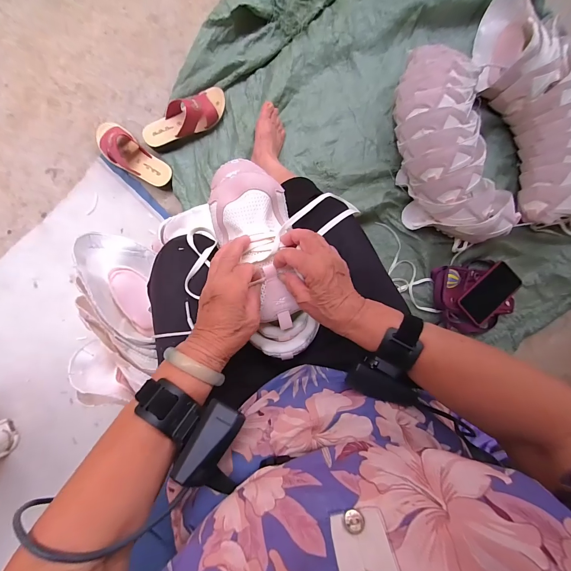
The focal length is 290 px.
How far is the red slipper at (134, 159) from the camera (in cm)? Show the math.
Edge pixels: (97, 128), (166, 187)
Actual size across the view: about 22.5 cm
Apparent size = sqrt((166 - 97)^2 + (187 - 128)^2) = 91 px
Depth = focal length * actual size / apparent size = 290 * 22.5 / 91 = 71.7 cm
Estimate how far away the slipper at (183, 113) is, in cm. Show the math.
Edge pixels: (142, 132), (225, 103)
Actual size across the view: about 21.7 cm
Apparent size = sqrt((225 - 142)^2 + (132 - 103)^2) = 88 px
Depth = focal length * actual size / apparent size = 290 * 21.7 / 88 = 71.5 cm
